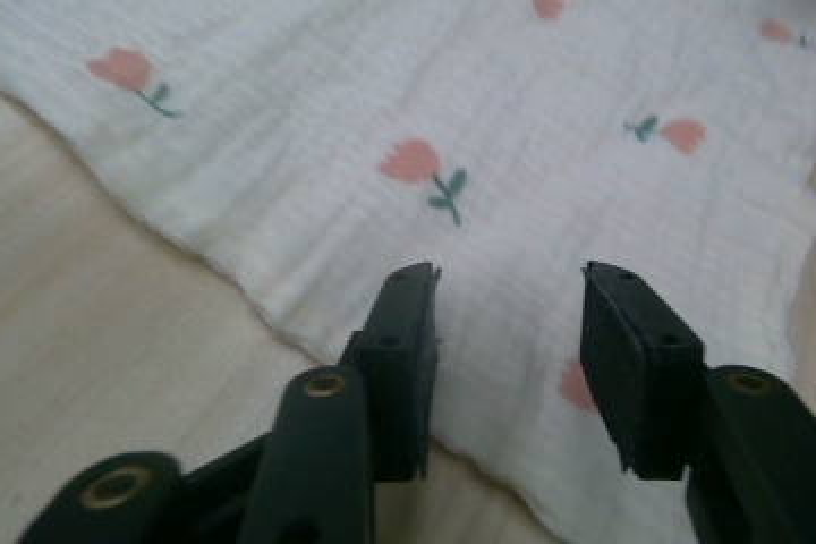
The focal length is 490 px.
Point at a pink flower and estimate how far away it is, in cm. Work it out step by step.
Position in the image: (123, 69)
Endpoints: (103, 59), (148, 77)
Apparent span = √((148 − 103)² + (77 − 59)²) = 48 px
Physical span ≈ 1.3 cm
Distance = focal length × physical span ÷ apparent span = 490 × 1.3 ÷ 48 = 13.3 cm
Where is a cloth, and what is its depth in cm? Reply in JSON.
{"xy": [341, 141], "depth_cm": 14.3}
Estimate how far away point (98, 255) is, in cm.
11.4
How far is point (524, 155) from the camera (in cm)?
15.6
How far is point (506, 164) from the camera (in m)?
0.153
